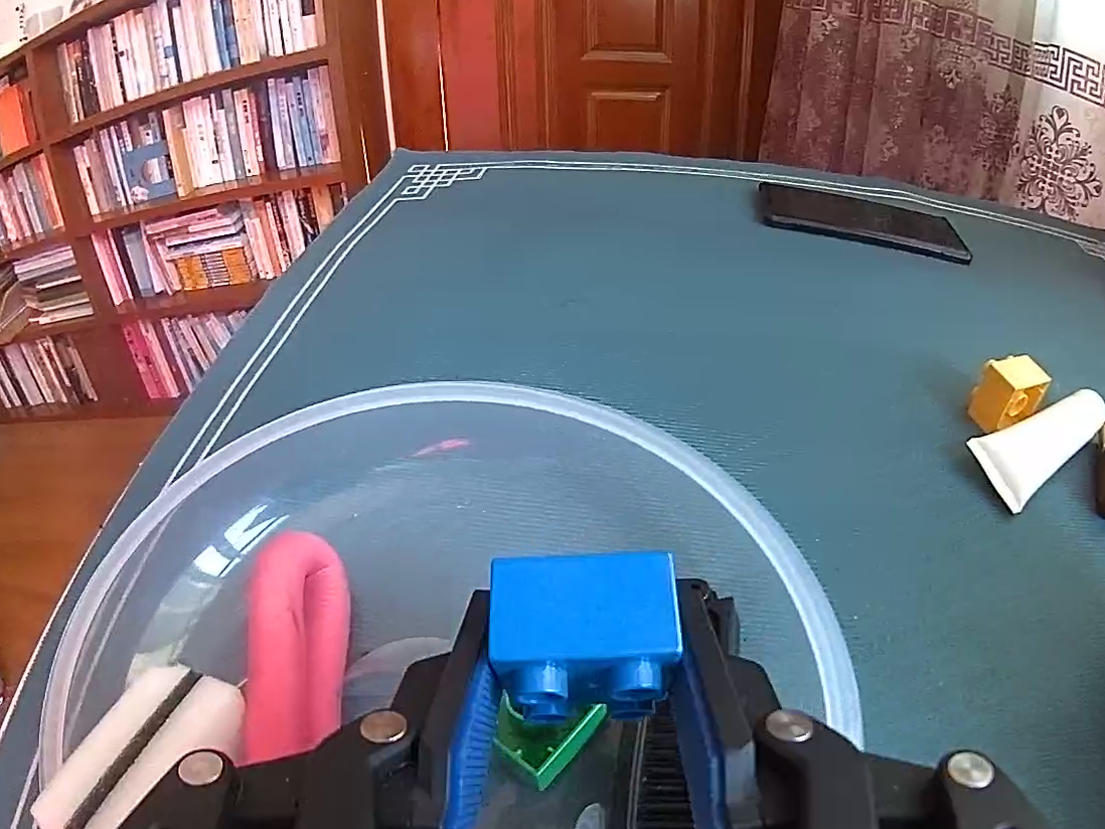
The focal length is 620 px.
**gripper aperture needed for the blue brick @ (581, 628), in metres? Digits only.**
0.031

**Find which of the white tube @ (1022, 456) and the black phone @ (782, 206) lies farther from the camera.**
black phone

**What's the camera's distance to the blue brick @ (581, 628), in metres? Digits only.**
0.099

